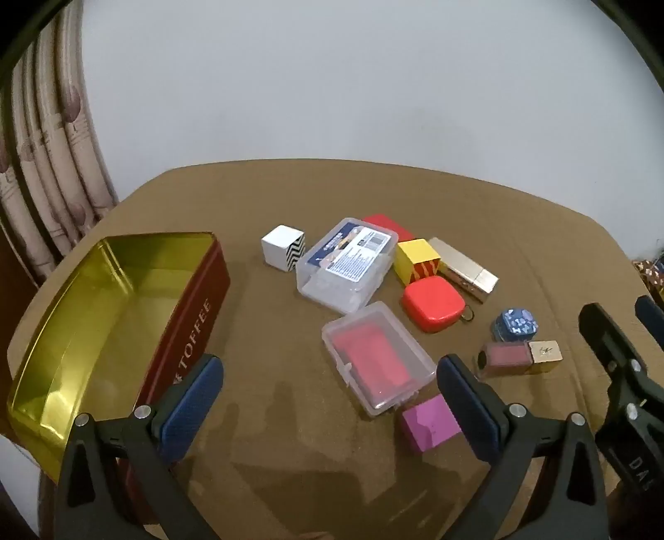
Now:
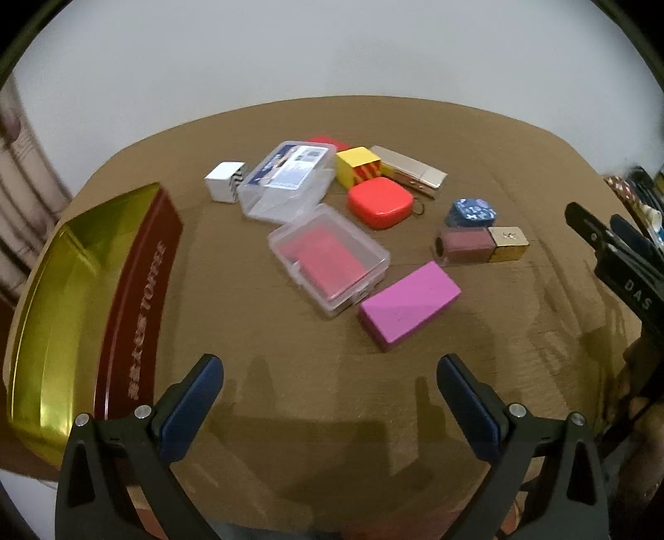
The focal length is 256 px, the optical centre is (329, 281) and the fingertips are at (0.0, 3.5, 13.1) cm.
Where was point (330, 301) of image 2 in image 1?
[376, 408]
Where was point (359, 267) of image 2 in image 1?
[407, 377]
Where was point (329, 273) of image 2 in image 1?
[378, 378]
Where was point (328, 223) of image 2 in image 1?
[382, 322]
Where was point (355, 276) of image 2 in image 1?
[402, 385]
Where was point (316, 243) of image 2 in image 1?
[368, 342]
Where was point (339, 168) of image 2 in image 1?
[398, 258]
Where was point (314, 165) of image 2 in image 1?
[376, 255]
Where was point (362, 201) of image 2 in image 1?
[417, 302]
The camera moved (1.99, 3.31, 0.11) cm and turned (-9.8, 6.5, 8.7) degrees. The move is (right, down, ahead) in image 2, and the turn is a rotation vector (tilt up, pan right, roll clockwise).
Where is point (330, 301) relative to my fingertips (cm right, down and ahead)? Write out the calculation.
In image 1: (376, 408)
Lens distortion: too large to triangulate
Depth ~ 13.9 cm
Right of the camera = (x - centre x) * depth / focal length = (330 - 329) * 13.9 / 256 = 0.1 cm
Down from the camera = (y - centre y) * depth / focal length = (301 - 281) * 13.9 / 256 = 1.1 cm
Offset = (right, down, depth) - fingertips = (0.1, 1.1, 13.9) - (0.0, 3.5, 13.1) = (0.1, -2.4, 0.8) cm
Would closing now pinch that exact spot? no
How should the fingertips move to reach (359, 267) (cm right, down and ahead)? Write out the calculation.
In image 1: (407, 377)
Lens distortion: too large to triangulate
Depth ~ 14.8 cm
Right of the camera = (x - centre x) * depth / focal length = (359 - 329) * 14.8 / 256 = 1.7 cm
Down from the camera = (y - centre y) * depth / focal length = (267 - 281) * 14.8 / 256 = -0.8 cm
Offset = (right, down, depth) - fingertips = (1.7, -0.8, 14.8) - (0.0, 3.5, 13.1) = (1.7, -4.3, 1.7) cm
Would closing now pinch that exact spot? no
